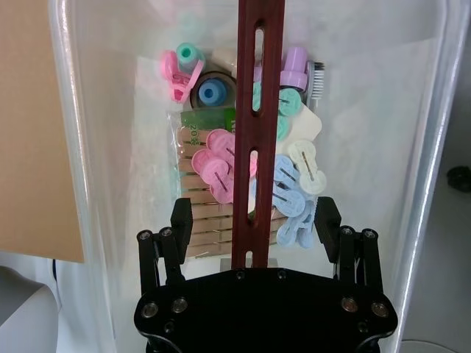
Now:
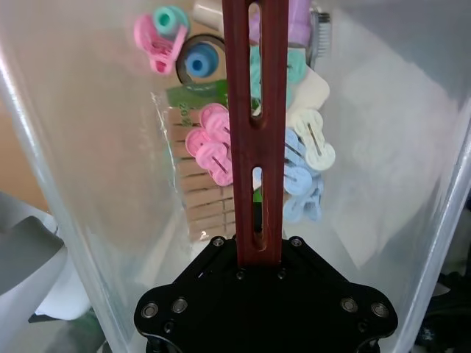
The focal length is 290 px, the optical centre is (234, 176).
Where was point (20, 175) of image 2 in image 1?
out of view
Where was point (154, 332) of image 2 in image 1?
on the gripper
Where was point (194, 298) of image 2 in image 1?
on the gripper
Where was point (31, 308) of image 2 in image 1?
out of view
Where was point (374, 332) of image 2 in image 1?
on the gripper
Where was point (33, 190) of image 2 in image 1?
out of view
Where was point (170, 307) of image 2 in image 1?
on the gripper
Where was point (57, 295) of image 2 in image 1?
out of view
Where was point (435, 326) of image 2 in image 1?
out of view
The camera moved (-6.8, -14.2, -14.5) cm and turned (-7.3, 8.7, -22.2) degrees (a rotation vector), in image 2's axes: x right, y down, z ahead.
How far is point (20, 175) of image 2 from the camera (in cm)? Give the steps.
Match in image 1: out of view, so can't triangulate
Depth by eye ≈ 45.9 cm
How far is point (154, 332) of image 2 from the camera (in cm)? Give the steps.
Match in image 1: it moves with the camera, so can't triangulate
Depth by eye ≈ 10.0 cm
